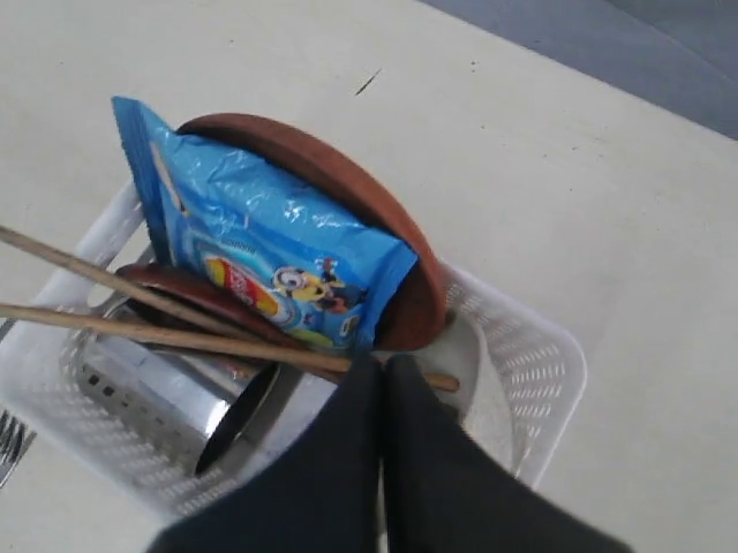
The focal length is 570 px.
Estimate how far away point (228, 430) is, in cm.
27.6
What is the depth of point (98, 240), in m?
0.258
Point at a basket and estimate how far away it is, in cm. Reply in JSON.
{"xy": [536, 357], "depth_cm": 26.0}
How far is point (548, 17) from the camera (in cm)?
77.2
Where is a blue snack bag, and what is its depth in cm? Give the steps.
Pixel: (234, 219)
Edge pixels: (129, 164), (384, 305)
Size in the image = sqrt((384 - 129)^2 + (305 - 164)^2) = 291 px
True size ≈ 12.5 cm
Depth = focal length * true size / size in the image = 570 * 12.5 / 291 = 24.5 cm
